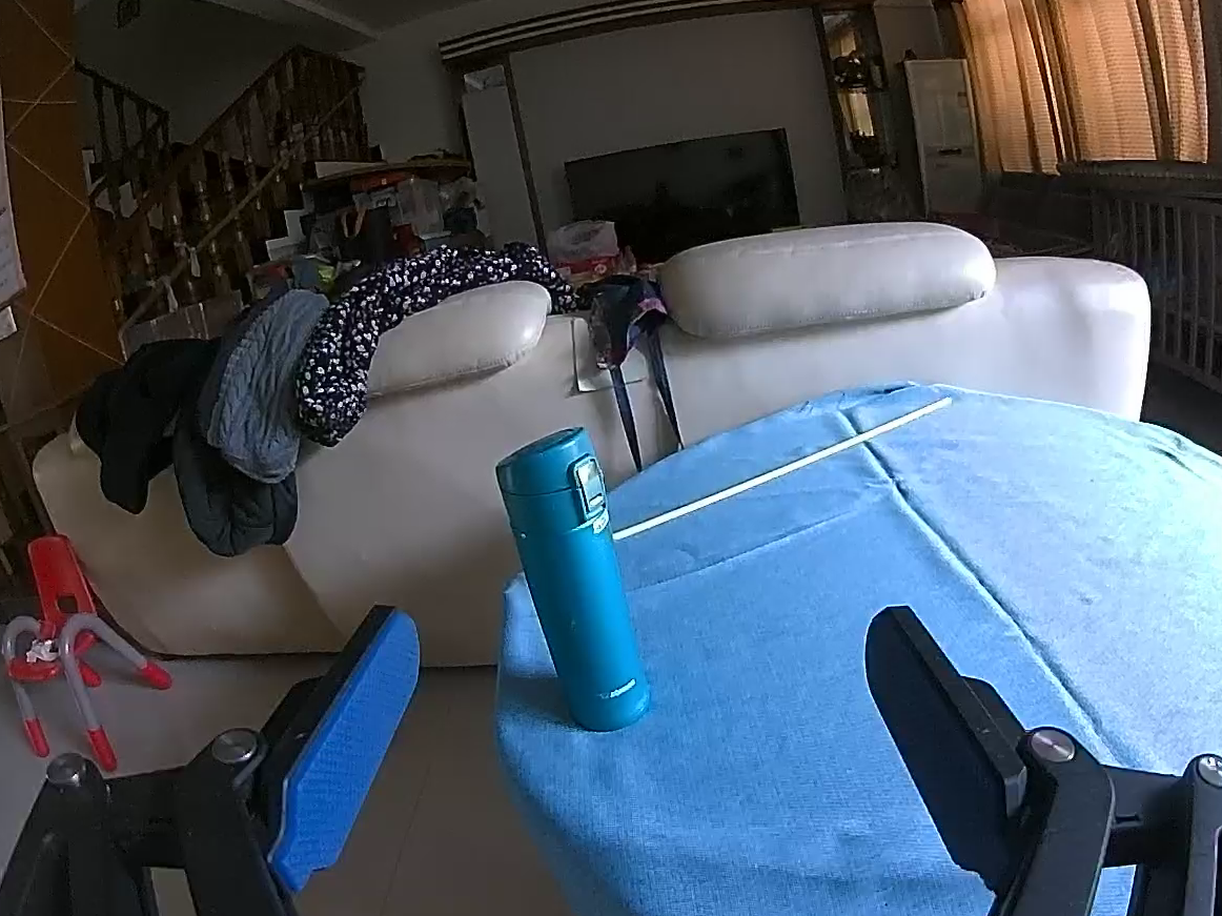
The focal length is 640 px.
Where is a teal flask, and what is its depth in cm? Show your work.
Position in the image: (576, 576)
Edges: (530, 596), (620, 572)
Apparent size = √((620 − 530)² + (596 − 572)²) = 93 px
Actual size ≈ 5.8 cm
Depth = focal length × actual size ÷ apparent size = 640 × 5.8 ÷ 93 = 39.9 cm
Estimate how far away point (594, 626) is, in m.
0.399
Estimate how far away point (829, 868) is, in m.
0.296
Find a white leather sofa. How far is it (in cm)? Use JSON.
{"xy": [745, 370], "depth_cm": 93.3}
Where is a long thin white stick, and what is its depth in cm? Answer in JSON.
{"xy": [781, 465], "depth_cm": 78.1}
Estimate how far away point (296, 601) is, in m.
1.193
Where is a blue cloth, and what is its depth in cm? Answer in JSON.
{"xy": [1007, 613], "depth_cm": 45.9}
